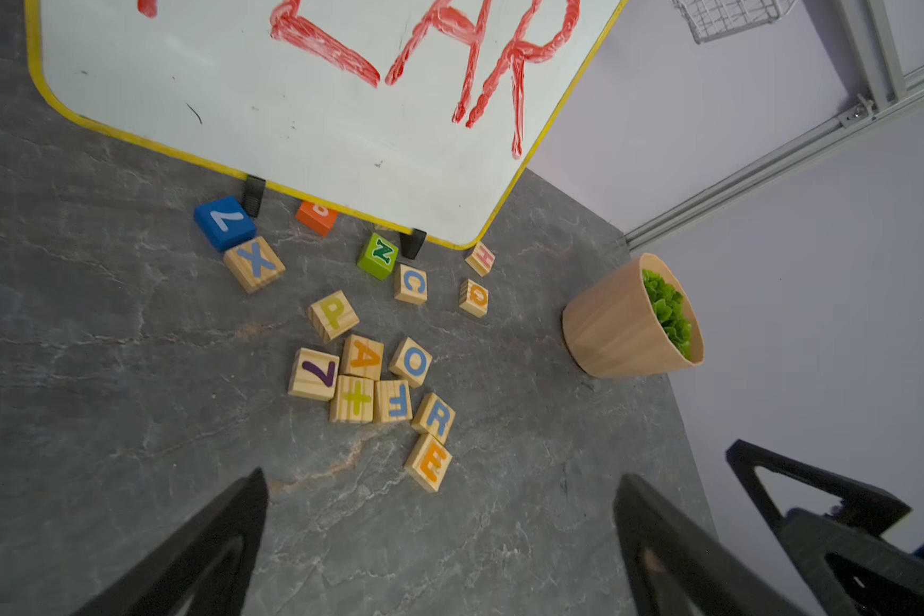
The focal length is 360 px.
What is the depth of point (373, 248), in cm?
32.8
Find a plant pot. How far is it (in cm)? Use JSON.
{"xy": [617, 340], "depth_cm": 42.1}
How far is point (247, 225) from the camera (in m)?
0.268
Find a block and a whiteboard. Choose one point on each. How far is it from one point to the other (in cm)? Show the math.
Block: at (228, 227), depth ≈ 25.9 cm
Whiteboard: at (221, 72), depth ≈ 23.3 cm
Gap in the image plane ≈ 9.1 cm
Depth gap = 25.9 − 23.3 = 2.6 cm
Total distance = √(gap in the image plane² + depth gap²) = √(9.1² + 2.6²) = 9.5 cm
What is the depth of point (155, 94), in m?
0.228
